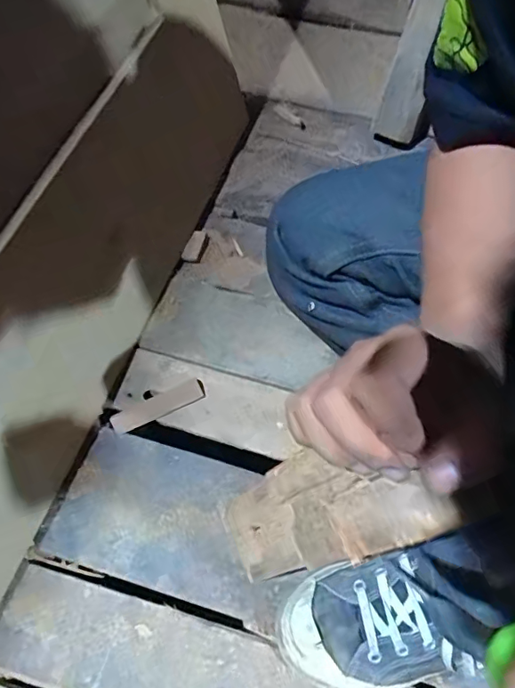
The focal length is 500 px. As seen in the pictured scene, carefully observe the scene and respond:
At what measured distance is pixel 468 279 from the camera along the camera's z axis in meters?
0.313

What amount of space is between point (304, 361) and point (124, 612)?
29.4 centimetres

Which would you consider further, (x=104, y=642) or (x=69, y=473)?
(x=69, y=473)

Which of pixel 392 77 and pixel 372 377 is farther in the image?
pixel 392 77

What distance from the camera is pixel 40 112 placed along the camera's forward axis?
45.4 centimetres

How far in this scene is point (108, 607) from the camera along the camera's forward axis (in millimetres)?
451

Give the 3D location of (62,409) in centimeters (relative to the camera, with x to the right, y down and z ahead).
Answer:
(-18.3, 6.1, 46.8)

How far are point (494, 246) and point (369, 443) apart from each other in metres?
0.176

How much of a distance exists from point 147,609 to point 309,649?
0.149 meters

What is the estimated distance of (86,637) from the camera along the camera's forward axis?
1.445ft

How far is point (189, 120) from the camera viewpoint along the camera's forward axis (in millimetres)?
539

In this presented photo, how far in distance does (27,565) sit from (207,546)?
16.6 cm

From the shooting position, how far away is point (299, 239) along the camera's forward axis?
436mm

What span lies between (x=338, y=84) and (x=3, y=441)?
654mm

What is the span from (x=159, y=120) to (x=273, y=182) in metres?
0.202

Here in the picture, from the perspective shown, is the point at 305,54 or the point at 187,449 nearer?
the point at 187,449

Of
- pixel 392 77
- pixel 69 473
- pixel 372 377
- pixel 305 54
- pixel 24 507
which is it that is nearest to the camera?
pixel 372 377

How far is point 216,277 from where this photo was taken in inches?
23.50

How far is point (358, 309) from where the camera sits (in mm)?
434

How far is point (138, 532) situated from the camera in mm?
478

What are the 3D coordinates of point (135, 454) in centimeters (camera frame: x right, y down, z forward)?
(-12.5, 11.3, 51.2)

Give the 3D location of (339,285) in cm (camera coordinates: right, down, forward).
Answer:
(7.0, -5.1, 42.6)

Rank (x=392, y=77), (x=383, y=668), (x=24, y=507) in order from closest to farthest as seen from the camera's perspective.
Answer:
(x=383, y=668)
(x=24, y=507)
(x=392, y=77)
